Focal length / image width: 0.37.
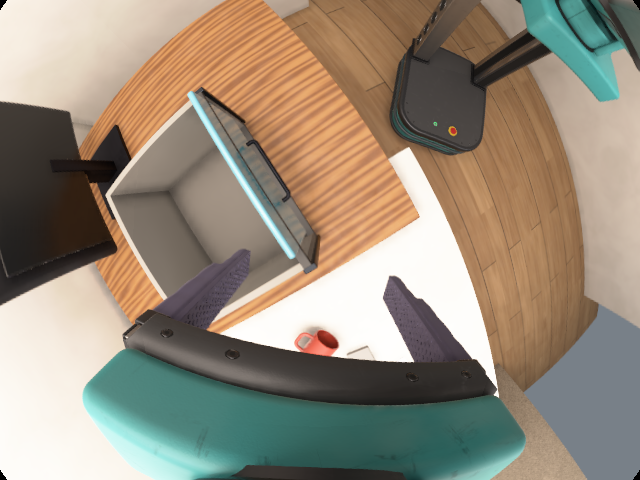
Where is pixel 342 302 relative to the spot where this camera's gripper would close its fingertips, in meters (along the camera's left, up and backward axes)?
(-0.064, -0.142, -0.436)

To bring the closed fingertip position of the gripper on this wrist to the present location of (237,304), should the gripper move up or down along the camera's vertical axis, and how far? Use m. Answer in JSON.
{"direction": "down", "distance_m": 0.074}

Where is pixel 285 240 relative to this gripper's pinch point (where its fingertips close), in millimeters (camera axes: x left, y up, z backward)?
(42, 31, -90)

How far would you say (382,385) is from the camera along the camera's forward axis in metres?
0.061

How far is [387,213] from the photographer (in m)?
0.545

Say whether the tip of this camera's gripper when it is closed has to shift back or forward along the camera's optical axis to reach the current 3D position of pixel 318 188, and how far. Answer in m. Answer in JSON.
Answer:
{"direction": "forward", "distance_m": 0.331}

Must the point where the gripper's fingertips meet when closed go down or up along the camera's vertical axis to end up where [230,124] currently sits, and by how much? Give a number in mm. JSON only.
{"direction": "up", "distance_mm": 234}

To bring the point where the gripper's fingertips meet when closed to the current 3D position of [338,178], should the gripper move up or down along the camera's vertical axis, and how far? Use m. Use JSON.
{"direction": "up", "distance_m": 0.172}

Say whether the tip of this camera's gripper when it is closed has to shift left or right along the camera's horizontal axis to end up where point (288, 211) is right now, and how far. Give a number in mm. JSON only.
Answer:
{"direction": "left", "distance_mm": 54}

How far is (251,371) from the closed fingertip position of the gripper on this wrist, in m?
0.148

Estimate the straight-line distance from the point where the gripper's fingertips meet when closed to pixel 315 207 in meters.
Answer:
0.357

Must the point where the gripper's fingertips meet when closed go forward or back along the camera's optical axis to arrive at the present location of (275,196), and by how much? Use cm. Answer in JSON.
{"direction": "forward", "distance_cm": 17.6}

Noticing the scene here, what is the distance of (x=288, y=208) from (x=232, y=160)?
16.7 cm

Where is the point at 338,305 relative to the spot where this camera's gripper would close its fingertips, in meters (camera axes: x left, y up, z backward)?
(-0.053, -0.151, -0.439)

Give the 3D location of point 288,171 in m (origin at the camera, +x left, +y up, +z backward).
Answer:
(0.073, 0.158, -0.529)

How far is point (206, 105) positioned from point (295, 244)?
0.248 m

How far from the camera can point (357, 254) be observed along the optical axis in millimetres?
568

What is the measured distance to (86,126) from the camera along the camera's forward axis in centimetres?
75.6

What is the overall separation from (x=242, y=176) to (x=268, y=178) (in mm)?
137

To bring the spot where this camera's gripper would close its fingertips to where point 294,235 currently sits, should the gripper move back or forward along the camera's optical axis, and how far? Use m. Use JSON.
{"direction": "forward", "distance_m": 0.147}
